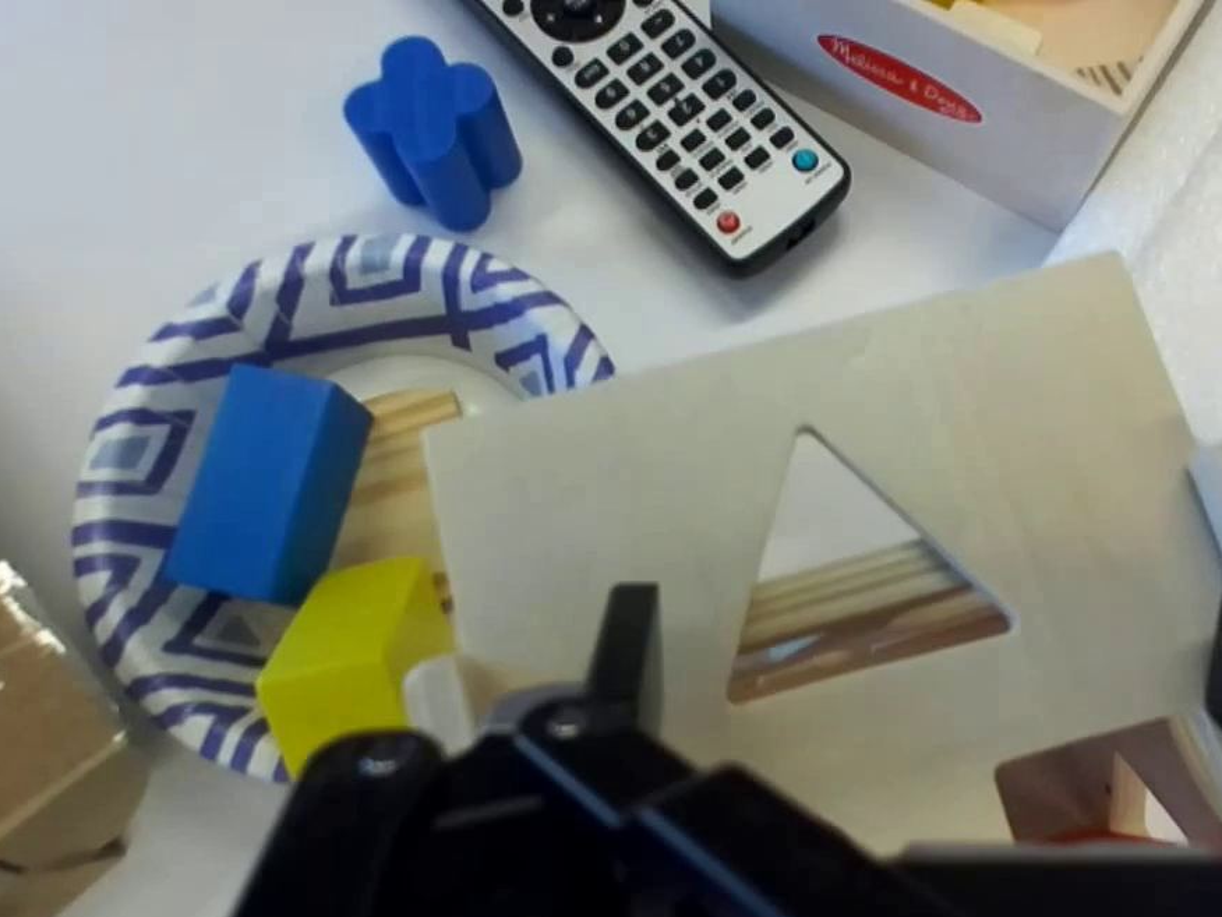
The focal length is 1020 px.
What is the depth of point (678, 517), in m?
0.162
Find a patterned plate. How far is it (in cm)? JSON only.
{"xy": [356, 309], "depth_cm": 29.5}
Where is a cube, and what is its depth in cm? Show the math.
Location: (268, 497)
Opposite edges: (236, 595), (308, 377)
Apparent span = √((308 - 236)² + (595 - 377)²) = 230 px
Actual span ≈ 5.9 cm
Depth = focal length × actual span / apparent span = 1020 × 5.9 / 230 = 26.2 cm
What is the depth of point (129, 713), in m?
0.290
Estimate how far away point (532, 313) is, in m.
0.278
